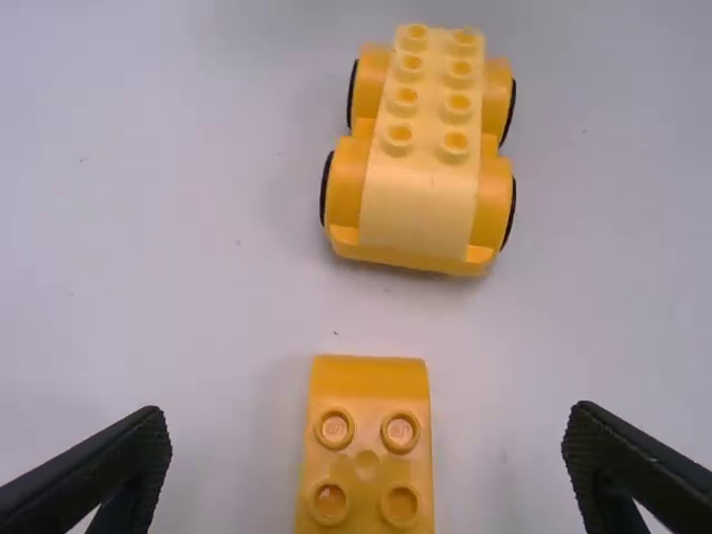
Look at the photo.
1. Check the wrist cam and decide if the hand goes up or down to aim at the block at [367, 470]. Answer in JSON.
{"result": "down"}
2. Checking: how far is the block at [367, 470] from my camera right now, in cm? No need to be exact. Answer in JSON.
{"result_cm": 10}
